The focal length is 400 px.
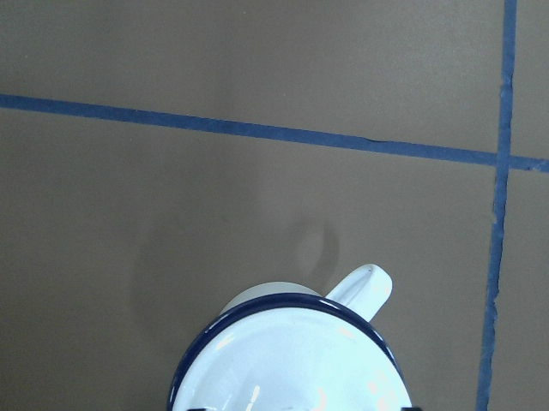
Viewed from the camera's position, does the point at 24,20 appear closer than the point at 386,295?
No

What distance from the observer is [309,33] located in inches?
11.47

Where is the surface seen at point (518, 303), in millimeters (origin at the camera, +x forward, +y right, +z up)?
(287, 177, -70)

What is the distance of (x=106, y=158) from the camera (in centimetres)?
28.1

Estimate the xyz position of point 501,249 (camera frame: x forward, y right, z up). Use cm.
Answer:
(28.9, 16.5, -3.1)

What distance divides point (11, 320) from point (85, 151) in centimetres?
12.7

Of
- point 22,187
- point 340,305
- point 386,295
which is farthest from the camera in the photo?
point 22,187

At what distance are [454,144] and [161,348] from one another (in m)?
0.255

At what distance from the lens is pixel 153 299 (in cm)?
27.8

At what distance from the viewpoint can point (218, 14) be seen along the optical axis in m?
0.290

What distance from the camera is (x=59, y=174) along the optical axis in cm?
28.0

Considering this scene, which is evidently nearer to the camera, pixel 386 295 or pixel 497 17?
pixel 386 295

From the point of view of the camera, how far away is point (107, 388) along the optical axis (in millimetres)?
273

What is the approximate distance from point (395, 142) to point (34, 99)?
260 mm

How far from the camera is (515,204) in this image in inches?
11.44

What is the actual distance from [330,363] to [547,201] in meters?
0.230

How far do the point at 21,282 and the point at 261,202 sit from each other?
0.175 metres

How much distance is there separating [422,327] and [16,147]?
1.031ft

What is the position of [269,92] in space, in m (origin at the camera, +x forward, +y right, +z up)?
(0.288, -0.003, 0.083)

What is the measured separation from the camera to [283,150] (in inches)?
11.27

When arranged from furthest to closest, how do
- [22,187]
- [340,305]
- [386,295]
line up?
[22,187] → [386,295] → [340,305]

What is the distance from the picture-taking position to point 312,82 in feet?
0.950

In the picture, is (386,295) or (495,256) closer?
(386,295)
